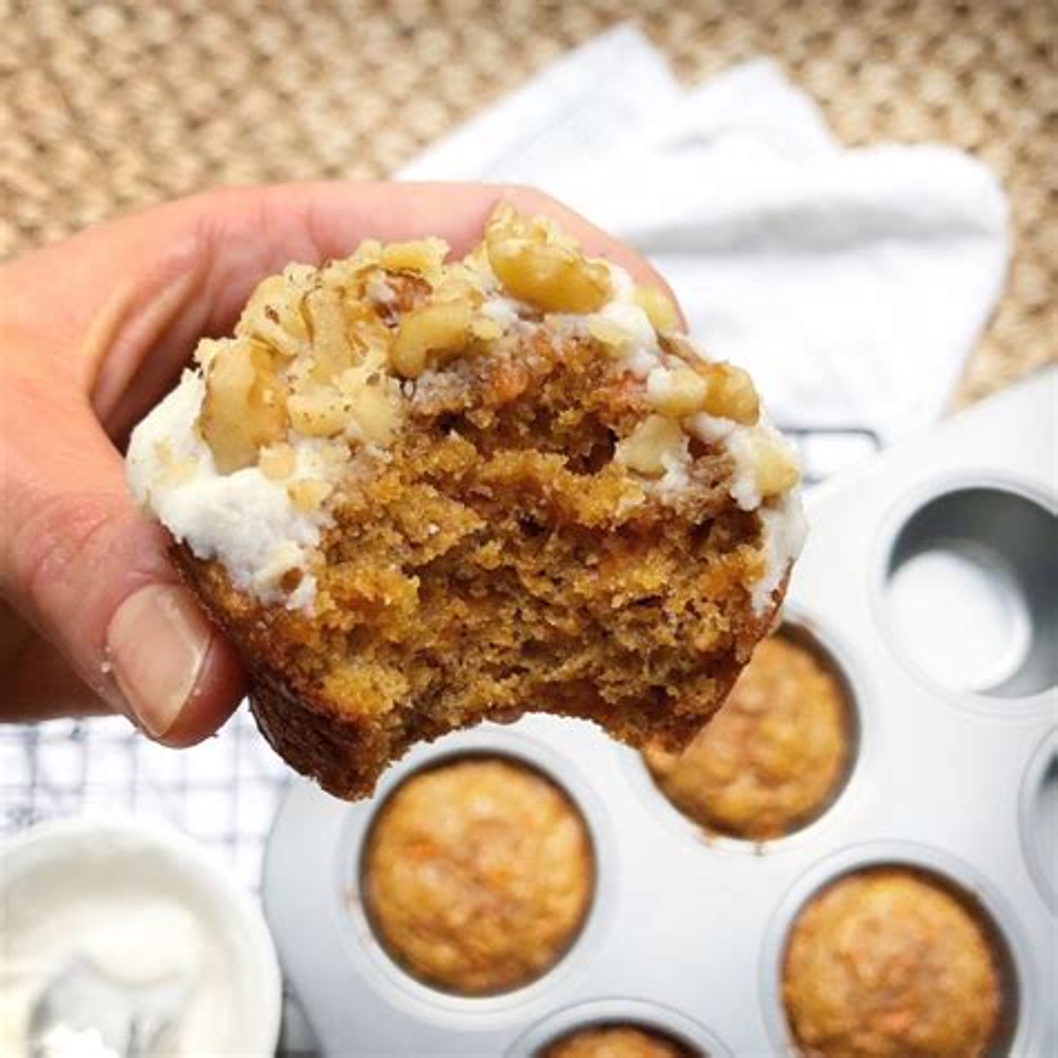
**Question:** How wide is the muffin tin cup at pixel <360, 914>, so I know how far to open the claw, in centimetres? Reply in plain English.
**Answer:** The physical width of the muffin tin cup at pixel <360, 914> comes out to 7.0 centimetres.

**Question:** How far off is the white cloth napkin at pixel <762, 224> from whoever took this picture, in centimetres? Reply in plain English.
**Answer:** The white cloth napkin at pixel <762, 224> lies at roughly 77.5 centimetres from the camera.

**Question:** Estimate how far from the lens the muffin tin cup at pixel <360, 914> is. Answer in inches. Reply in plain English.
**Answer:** The muffin tin cup at pixel <360, 914> has a depth from the camera of 26.3 inches.

